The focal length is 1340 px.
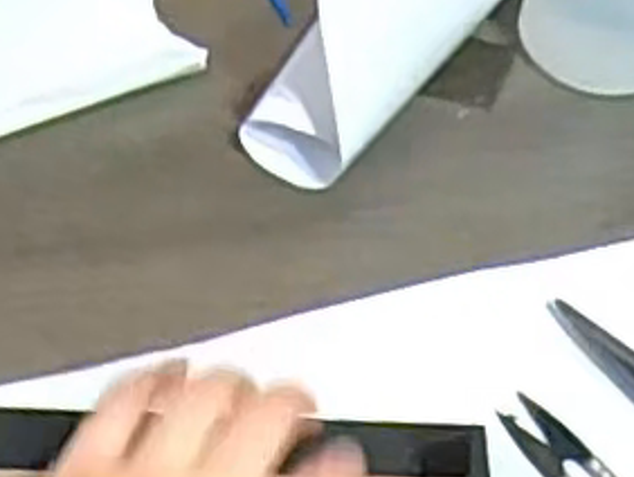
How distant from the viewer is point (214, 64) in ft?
1.98

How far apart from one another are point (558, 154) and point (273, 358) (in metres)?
0.18

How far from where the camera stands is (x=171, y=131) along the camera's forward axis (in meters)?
0.58

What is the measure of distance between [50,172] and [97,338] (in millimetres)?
88

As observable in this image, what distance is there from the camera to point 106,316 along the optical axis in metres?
0.52

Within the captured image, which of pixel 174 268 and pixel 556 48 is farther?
pixel 556 48

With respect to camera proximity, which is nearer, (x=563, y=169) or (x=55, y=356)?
(x=55, y=356)

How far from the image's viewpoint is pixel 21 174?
557 millimetres

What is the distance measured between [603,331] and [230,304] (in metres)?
0.14

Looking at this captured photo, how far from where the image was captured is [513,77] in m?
0.61

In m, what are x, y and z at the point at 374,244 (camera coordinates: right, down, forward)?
(0.024, 0.002, 0.557)

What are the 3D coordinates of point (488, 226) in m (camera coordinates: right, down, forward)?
(0.073, -0.005, 0.577)

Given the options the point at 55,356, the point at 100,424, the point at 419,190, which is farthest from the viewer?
the point at 419,190

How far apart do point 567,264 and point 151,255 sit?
0.17 m

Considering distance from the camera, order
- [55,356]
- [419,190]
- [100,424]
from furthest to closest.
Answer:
[419,190] > [55,356] > [100,424]

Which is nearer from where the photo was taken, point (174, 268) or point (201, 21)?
point (174, 268)

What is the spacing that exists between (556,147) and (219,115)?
15.0cm

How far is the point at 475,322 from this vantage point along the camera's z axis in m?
0.52

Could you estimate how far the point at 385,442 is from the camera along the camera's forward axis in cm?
47.0

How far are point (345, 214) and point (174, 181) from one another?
0.07 meters

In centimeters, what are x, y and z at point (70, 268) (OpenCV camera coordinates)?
(-9.8, 1.2, 53.0)

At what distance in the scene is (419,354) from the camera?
508 millimetres

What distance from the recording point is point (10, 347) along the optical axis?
501 millimetres
